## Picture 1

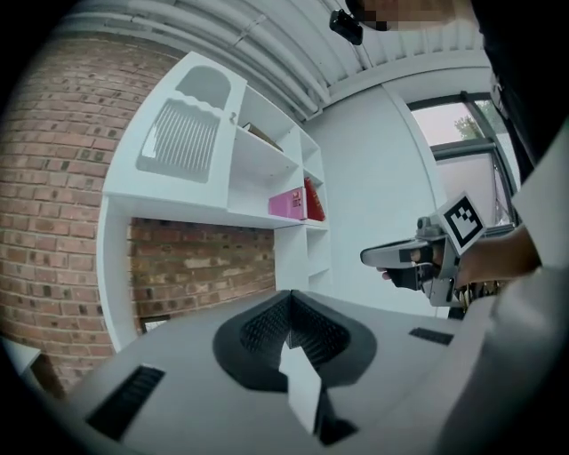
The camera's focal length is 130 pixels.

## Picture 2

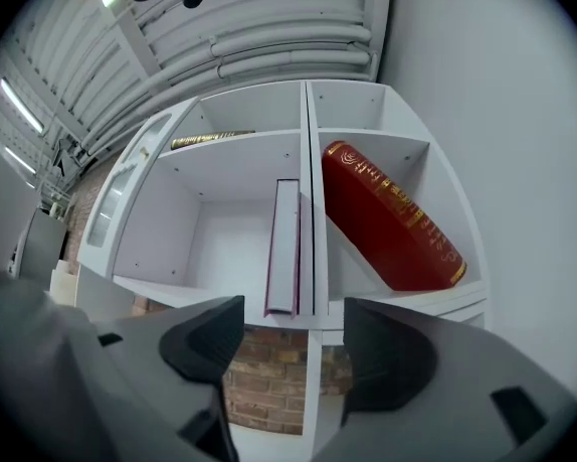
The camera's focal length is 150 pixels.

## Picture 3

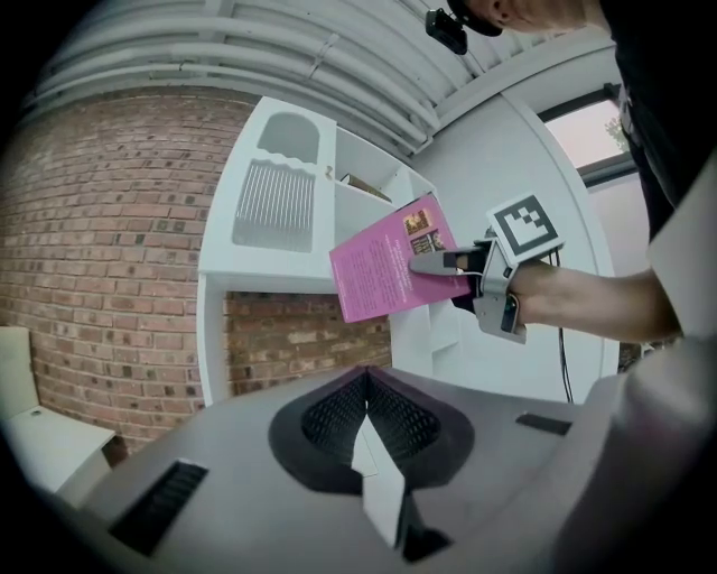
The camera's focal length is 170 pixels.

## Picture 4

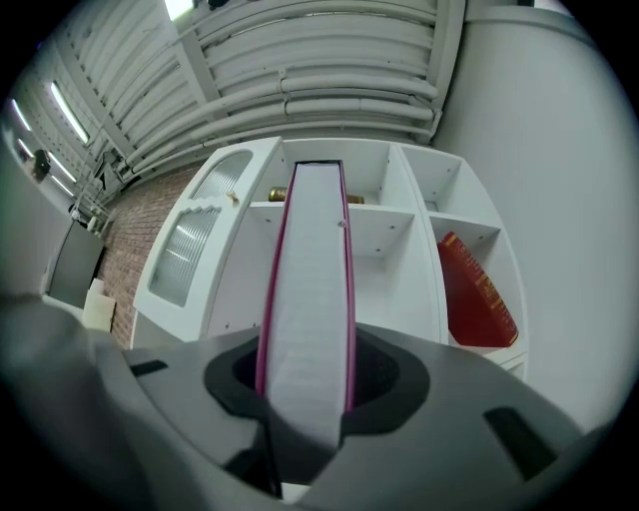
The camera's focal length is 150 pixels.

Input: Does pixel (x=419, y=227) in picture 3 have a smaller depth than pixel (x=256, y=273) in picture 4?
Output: yes
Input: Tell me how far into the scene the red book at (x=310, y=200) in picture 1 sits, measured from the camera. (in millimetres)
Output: about 750 mm
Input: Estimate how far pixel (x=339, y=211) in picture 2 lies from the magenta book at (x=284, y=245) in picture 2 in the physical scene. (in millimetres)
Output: about 175 mm
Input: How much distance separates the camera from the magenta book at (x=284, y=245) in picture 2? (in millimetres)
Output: about 161 mm
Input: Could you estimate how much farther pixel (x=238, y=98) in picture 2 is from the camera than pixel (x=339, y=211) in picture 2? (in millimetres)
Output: about 133 mm
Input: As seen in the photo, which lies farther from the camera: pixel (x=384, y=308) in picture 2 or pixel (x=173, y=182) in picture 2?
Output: pixel (x=173, y=182) in picture 2
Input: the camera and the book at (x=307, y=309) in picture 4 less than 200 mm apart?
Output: yes
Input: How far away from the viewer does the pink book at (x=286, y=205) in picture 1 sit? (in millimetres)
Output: about 682 mm
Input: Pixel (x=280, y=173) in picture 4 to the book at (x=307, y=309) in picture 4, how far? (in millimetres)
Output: about 524 mm
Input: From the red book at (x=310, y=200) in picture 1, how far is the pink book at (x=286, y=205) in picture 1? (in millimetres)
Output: about 159 mm
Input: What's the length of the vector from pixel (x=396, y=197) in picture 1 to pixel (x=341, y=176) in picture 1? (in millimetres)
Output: about 503 mm
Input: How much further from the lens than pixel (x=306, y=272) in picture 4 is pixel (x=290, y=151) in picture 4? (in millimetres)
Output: about 396 mm
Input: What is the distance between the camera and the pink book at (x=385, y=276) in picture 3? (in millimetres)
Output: about 281 mm
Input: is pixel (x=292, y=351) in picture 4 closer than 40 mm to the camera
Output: no
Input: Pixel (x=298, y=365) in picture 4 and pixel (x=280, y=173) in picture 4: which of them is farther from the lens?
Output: pixel (x=280, y=173) in picture 4
